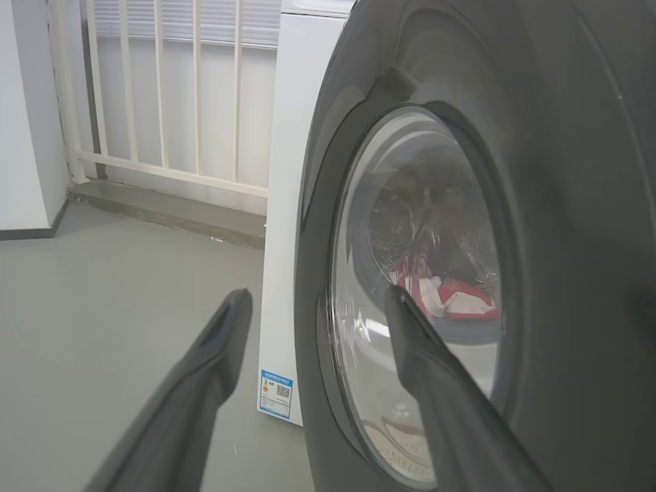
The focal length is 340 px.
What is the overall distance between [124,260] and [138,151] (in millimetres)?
570

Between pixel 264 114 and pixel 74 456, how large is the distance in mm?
1199

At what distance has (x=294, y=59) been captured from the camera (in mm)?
425

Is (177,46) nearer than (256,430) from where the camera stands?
No

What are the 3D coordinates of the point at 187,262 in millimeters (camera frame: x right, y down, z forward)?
(-529, 62, 1253)

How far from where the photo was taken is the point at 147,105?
4.690 feet

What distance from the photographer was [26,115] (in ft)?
3.795

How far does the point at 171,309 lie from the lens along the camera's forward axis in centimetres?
98.4

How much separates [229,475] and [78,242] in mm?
1190

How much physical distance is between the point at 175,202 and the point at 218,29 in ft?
2.395

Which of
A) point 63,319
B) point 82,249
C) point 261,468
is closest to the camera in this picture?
point 261,468

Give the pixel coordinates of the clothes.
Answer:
(444, 297)

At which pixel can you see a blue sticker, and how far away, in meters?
(276, 393), 0.632 meters

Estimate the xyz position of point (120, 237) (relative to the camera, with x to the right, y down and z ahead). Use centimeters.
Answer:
(-87.0, -3.5, 138.8)

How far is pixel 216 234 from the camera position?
141.0 centimetres

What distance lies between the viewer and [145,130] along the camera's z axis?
1.471 metres

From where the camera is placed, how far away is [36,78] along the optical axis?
1.218 metres

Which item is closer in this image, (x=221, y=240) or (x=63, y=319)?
(x=63, y=319)

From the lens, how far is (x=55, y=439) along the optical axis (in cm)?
57.9
